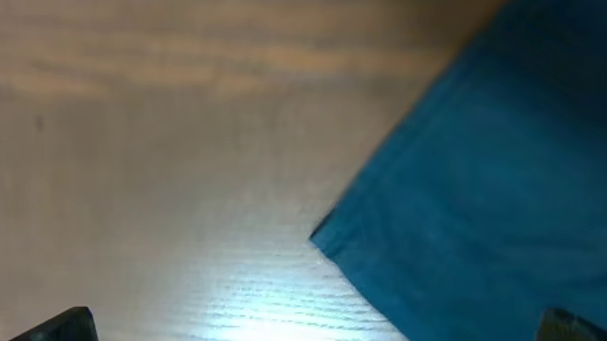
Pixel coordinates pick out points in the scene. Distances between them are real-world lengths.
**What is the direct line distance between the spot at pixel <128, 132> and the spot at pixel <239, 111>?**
They're about 7.1 cm apart.

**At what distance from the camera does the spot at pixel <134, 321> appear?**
Roughly 27.1 cm from the viewpoint.

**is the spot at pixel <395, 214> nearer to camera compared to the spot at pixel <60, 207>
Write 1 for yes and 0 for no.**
1

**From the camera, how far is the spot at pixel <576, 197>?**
About 22.2 cm.

